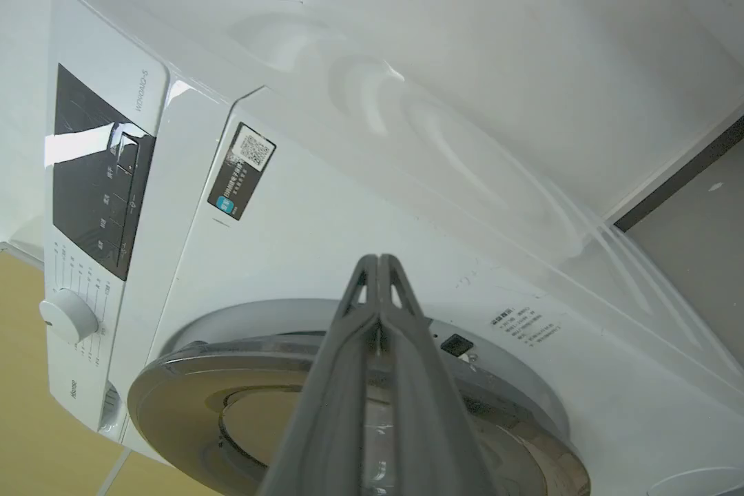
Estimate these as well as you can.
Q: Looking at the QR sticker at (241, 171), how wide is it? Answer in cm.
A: 2.6cm
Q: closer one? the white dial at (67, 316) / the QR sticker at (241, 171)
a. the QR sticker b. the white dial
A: a
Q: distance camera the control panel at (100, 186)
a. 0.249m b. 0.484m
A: a
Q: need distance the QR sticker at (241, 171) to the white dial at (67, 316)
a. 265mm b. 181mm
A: a
